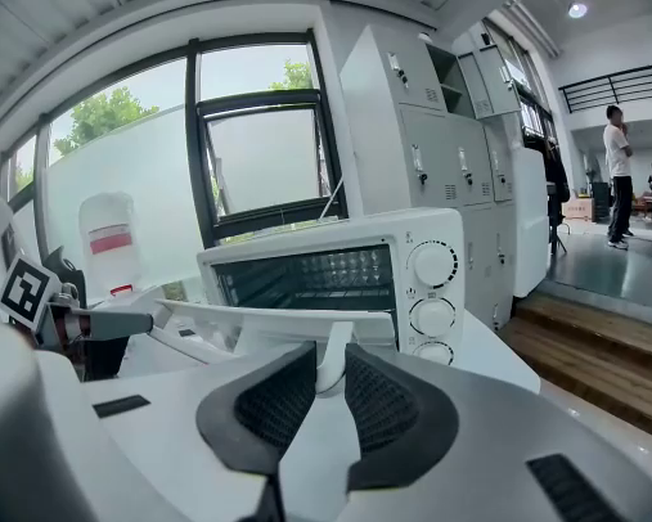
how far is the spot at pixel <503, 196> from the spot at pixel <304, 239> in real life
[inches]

around 47.0 inches

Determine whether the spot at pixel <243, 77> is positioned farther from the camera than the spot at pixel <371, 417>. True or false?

true

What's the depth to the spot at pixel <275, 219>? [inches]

around 48.0 inches

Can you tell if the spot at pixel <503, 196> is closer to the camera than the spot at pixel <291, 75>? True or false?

true

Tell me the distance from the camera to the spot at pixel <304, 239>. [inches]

around 9.4 inches

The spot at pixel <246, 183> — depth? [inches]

around 48.2 inches

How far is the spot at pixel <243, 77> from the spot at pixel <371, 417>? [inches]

around 70.6 inches

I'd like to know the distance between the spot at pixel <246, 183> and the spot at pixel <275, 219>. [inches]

around 13.6 inches

